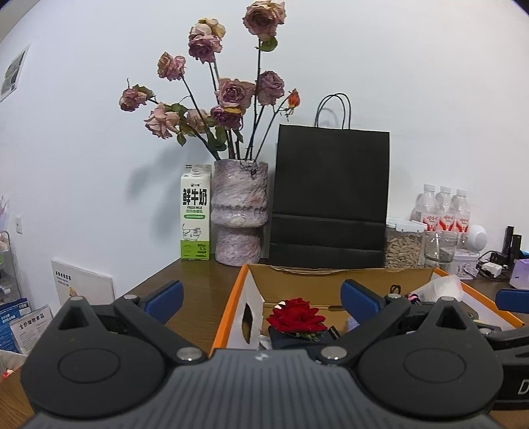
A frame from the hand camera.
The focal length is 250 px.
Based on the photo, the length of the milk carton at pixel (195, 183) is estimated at 0.234 metres.
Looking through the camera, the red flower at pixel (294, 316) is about 0.225 metres away.
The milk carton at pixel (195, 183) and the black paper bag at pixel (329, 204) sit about 0.312 metres from each other.
